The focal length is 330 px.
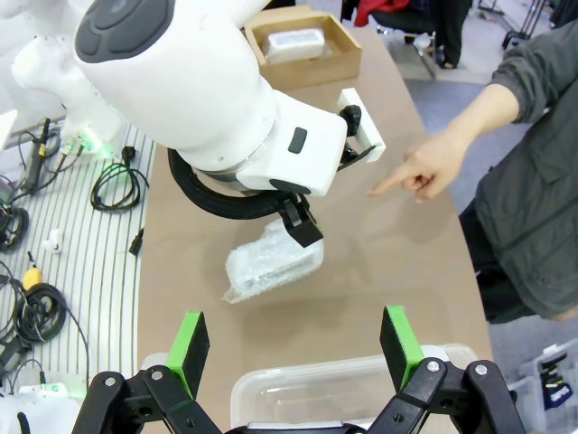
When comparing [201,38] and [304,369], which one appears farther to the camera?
[304,369]

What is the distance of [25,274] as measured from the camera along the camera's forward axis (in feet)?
2.13

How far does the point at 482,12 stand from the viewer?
8.882ft

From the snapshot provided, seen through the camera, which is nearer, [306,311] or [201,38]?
[201,38]

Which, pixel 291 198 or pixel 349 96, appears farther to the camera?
pixel 291 198

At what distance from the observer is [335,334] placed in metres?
0.49

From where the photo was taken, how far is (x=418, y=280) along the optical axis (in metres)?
0.53

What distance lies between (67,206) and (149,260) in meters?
0.44

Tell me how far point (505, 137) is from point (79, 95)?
231.1 cm

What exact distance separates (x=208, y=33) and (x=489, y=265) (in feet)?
2.78

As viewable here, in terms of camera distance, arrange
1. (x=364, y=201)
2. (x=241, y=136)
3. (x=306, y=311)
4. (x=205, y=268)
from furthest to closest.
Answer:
(x=364, y=201) → (x=205, y=268) → (x=306, y=311) → (x=241, y=136)

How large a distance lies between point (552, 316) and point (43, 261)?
1.28 meters

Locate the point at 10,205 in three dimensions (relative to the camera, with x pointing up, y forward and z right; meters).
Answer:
(0.058, 0.754, -0.867)

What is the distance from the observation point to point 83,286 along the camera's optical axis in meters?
0.67

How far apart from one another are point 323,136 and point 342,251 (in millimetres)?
340

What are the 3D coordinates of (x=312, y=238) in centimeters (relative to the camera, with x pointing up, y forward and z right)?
(-1.5, 35.9, 2.4)

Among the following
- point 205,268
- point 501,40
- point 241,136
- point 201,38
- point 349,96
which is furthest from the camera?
point 501,40

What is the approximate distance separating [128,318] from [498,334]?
152.9 cm

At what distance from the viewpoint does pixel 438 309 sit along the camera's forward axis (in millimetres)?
502

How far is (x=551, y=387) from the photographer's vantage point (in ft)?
3.67

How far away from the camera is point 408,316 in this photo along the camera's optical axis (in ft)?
1.64

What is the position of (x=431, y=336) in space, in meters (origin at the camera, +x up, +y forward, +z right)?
(-0.183, 0.482, 0.230)

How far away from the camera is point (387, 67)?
2.556ft
